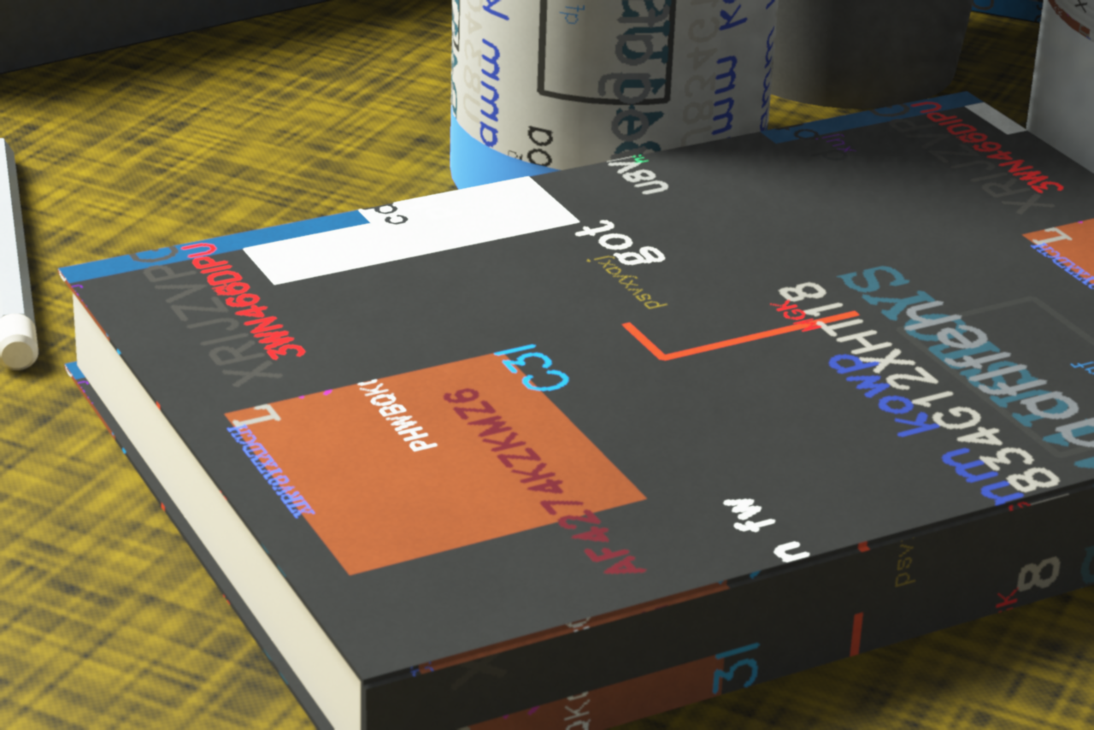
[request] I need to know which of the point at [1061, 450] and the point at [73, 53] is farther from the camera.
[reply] the point at [73, 53]
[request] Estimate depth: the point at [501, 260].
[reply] approx. 482 mm
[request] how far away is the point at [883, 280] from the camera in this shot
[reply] approx. 480 mm
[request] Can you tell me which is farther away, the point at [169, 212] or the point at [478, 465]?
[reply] the point at [169, 212]
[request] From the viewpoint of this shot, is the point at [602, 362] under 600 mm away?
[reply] yes
